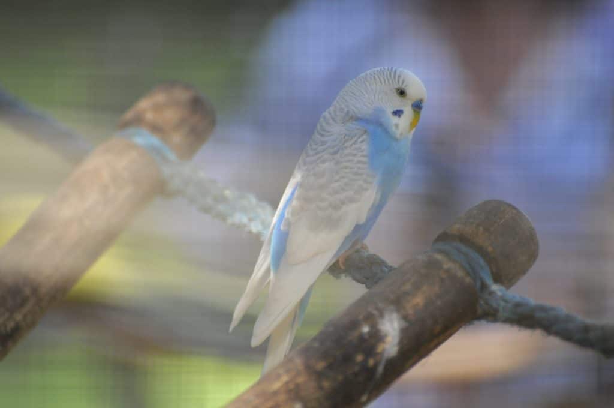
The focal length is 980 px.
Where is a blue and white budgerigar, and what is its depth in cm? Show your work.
Pixel: (333, 198)
Endpoints: (252, 345), (402, 70)
Size in the image = sqrt((402 - 252)**2 + (345 - 70)**2) = 313 px
Actual size ~ 15.5 cm
Distance from the camera = focal length * actual size / size in the image = 980 * 15.5 / 313 = 48.5 cm
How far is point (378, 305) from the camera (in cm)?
40.9
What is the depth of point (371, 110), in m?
0.494
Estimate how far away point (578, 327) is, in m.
0.403
